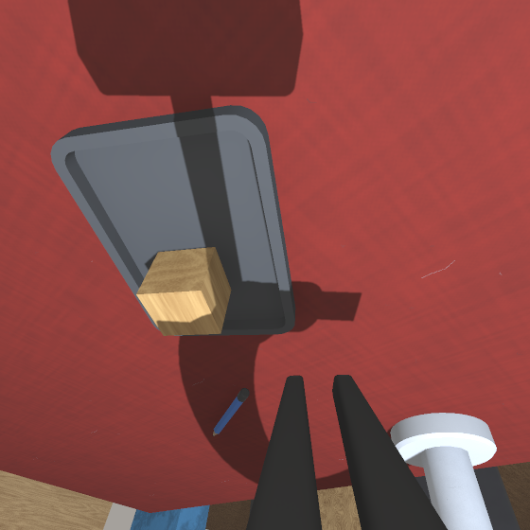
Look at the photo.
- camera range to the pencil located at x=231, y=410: 12.7 inches
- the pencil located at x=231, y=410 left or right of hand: left
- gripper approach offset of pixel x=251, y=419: 4.8 inches
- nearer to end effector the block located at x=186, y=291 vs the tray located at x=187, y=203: the block
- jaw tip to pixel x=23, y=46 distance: 7.1 inches
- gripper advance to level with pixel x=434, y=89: 2.1 inches
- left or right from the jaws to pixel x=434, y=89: right
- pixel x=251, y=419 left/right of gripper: left
